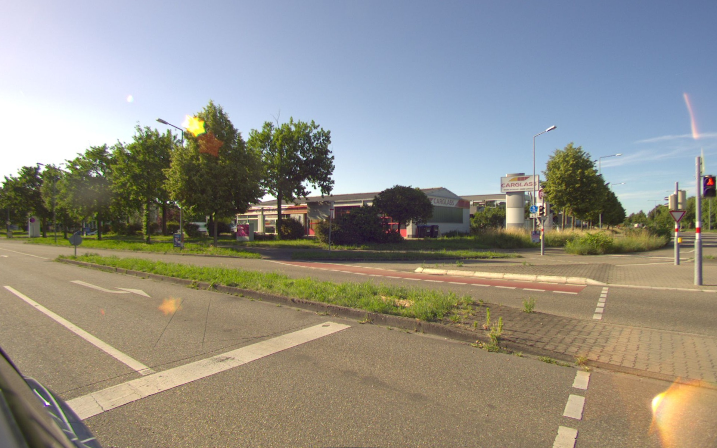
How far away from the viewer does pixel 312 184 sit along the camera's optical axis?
3567cm

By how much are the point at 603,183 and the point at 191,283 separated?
32.0 metres

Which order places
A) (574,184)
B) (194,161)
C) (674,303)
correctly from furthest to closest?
1. (574,184)
2. (194,161)
3. (674,303)

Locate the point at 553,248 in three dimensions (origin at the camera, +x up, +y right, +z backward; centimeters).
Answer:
(-187, 1499, -2782)

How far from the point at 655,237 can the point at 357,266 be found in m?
23.7

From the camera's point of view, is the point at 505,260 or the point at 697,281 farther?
the point at 505,260

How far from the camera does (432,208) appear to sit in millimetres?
29100

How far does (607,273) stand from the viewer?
12768 millimetres

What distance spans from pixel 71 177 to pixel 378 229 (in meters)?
31.3

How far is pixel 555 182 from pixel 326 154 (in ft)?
64.2

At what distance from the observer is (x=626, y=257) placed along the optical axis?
2052cm

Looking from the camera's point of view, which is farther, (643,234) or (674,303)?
(643,234)

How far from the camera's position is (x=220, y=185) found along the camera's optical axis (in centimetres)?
2374

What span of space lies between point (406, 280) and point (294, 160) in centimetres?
2141

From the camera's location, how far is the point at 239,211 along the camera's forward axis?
26285mm

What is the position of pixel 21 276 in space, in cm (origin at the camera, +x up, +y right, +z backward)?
(-181, -1137, -1278)

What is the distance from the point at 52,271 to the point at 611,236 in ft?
95.0

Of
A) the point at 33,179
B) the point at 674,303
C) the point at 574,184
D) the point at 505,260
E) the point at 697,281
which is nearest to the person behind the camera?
the point at 674,303

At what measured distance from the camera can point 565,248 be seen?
89.7ft

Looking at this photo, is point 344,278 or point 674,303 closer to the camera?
point 674,303

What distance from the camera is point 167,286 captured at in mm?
10075

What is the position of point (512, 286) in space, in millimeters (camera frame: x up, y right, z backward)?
(-1709, 4384, -10213)

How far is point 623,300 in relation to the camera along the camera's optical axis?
7954 mm
